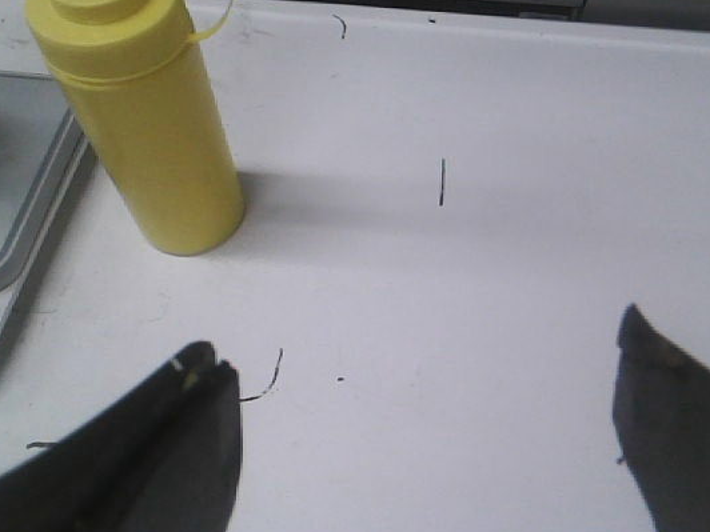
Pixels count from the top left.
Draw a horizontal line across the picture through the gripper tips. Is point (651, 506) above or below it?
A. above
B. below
B
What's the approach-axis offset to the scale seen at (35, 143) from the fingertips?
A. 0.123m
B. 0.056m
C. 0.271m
C
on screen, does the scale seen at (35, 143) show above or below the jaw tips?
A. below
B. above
B
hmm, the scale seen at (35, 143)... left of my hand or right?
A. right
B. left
B
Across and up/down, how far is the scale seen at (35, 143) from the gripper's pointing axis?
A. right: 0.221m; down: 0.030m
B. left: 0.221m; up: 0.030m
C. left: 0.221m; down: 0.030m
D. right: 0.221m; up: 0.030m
C
